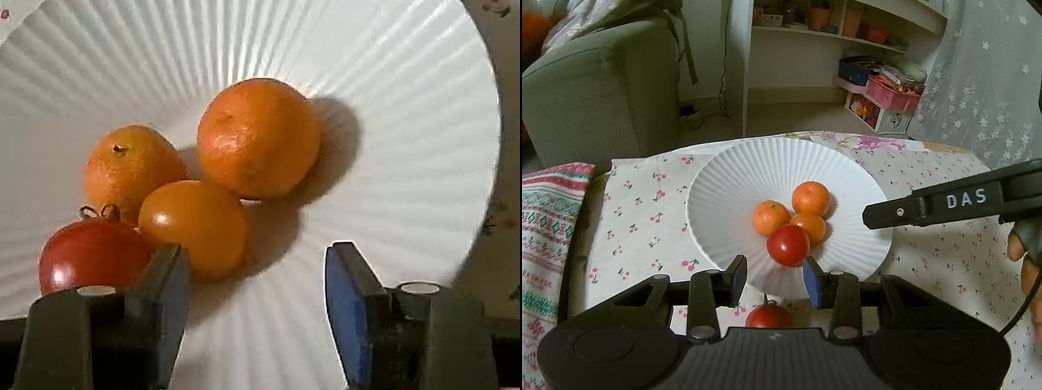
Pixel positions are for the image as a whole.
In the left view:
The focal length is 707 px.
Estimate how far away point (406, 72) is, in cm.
24.0
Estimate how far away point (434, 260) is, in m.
0.19
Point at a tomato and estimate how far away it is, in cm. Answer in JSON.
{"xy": [94, 258], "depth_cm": 21.1}
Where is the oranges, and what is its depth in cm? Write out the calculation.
Position in the image: (260, 139)
Edges: (232, 193), (286, 84)
Span in pixels = √((286 - 232)² + (193 - 84)²) = 122 px
True span ≈ 4.1 cm
Depth = focal length × true span / span in pixels = 707 × 4.1 / 122 = 23.8 cm
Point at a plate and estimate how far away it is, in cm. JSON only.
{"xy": [354, 20], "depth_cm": 26.1}
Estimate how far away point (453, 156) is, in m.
0.21
